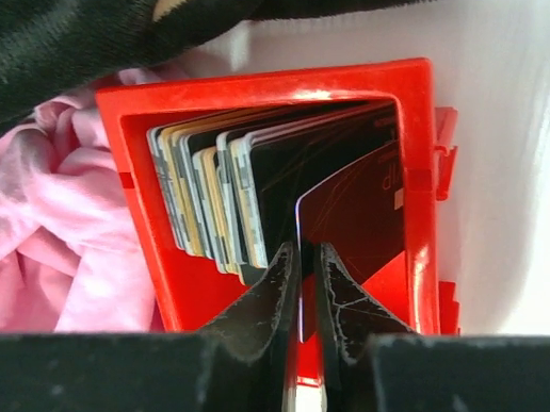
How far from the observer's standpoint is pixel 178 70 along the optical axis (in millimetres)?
237

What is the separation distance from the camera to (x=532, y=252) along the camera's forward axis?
0.206 meters

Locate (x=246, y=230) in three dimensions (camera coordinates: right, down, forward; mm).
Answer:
(-10, 9, 174)

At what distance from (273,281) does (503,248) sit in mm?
151

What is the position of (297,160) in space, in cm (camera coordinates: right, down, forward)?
(0.9, -1.7, 17.0)

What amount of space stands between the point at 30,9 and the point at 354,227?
14.2 centimetres

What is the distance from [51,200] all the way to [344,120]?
137 mm

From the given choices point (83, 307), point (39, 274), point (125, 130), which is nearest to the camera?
point (125, 130)

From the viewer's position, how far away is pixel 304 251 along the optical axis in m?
0.142

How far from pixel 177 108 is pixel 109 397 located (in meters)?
0.138

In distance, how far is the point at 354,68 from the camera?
0.433 feet

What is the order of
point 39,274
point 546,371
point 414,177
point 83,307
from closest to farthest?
point 546,371 < point 414,177 < point 83,307 < point 39,274

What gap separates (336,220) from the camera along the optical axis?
0.518ft

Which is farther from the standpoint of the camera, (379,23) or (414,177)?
(379,23)

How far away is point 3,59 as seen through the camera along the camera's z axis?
0.581 ft

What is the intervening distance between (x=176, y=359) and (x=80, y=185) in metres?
0.190

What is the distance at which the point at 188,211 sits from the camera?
0.186m

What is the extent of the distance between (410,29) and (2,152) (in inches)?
9.61

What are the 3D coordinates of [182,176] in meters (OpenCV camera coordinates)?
(-0.035, -0.012, 0.180)

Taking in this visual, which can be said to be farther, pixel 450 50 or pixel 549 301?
pixel 549 301

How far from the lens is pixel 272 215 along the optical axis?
17.0cm

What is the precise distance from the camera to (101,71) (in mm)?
192

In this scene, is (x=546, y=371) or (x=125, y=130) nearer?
(x=546, y=371)
